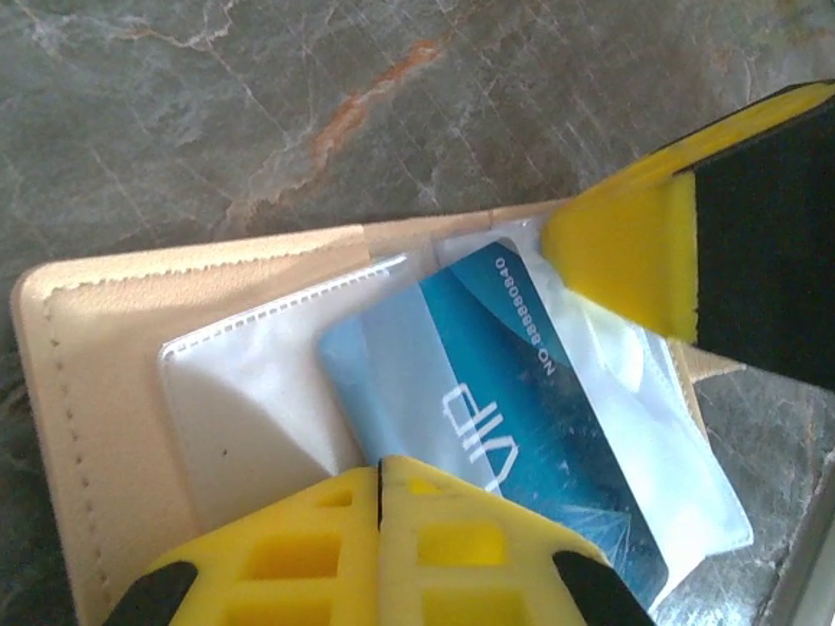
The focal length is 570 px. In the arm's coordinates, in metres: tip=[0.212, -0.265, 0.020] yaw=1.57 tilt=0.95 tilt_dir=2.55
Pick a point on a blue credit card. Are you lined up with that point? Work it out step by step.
Blue credit card: at (452, 374)
Spot straight below the gripper: (350, 488)
Error right in the image ≈ 0.014 m
Error up in the image ≈ 0.021 m
Image right, in the arm's axes = (cos(yaw), sin(yaw)) = (cos(1.57), sin(1.57)) = (0.001, 1.000)
Image up, in the arm's axes = (-sin(yaw), cos(yaw)) = (-1.000, 0.001)
Move = error right · image right + error up · image up = 0.014 · (0.001, 1.000) + 0.021 · (-1.000, 0.001) = (-0.021, 0.014) m
Goal = tip + move = (0.212, -0.265) + (-0.021, 0.014) = (0.191, -0.251) m
Distance to move = √((-0.021)² + 0.014²) = 0.025 m
Lined up (within 0.02 m)? 0.025 ≥ 0.02, so no
